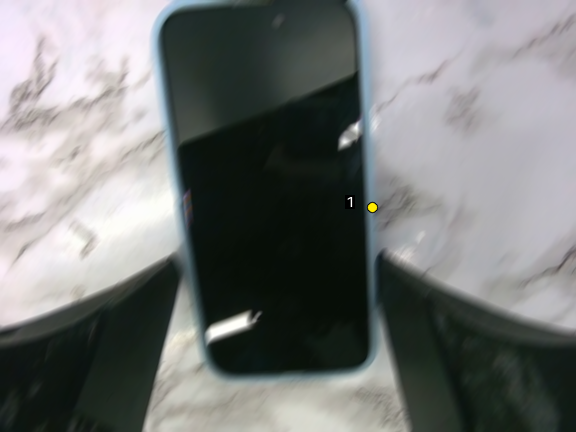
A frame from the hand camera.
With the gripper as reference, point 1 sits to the right.
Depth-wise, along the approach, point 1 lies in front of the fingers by 0.4 inches.
